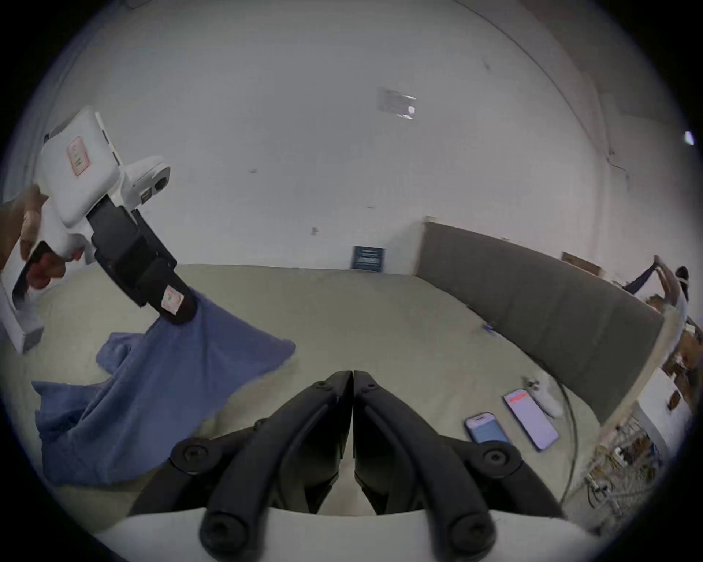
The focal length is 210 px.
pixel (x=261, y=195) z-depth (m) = 0.891
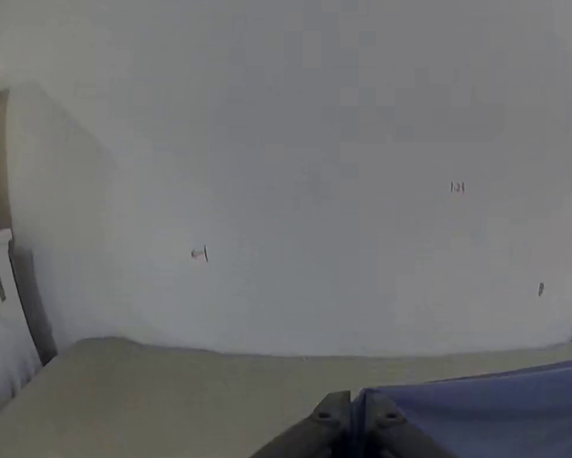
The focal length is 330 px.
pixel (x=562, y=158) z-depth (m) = 0.688
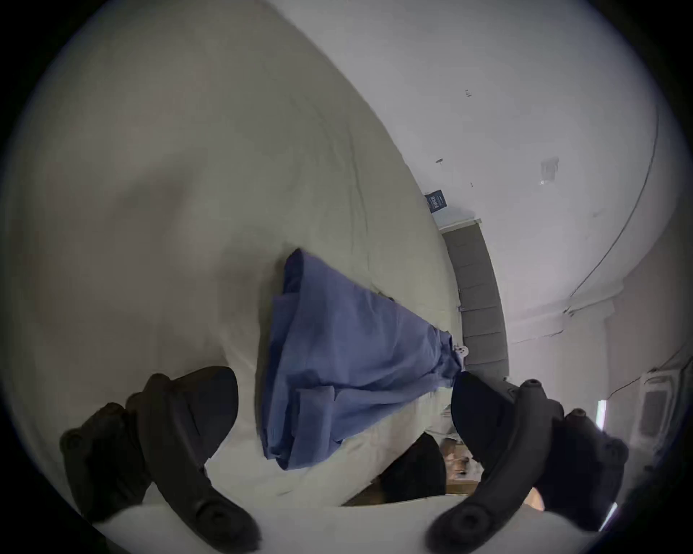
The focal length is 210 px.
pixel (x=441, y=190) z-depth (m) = 1.164
